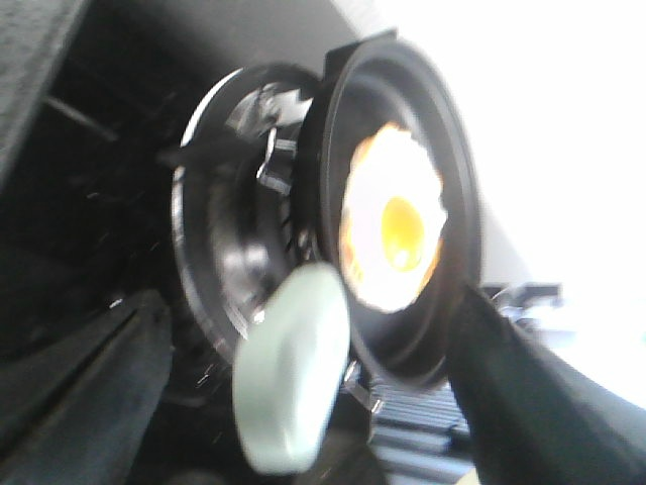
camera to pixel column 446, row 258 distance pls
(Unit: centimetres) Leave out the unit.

30.4

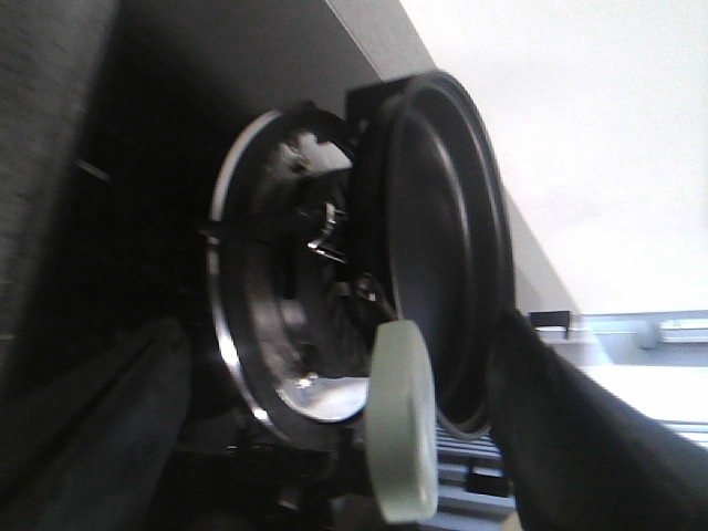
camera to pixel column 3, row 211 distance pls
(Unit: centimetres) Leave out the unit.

16.9

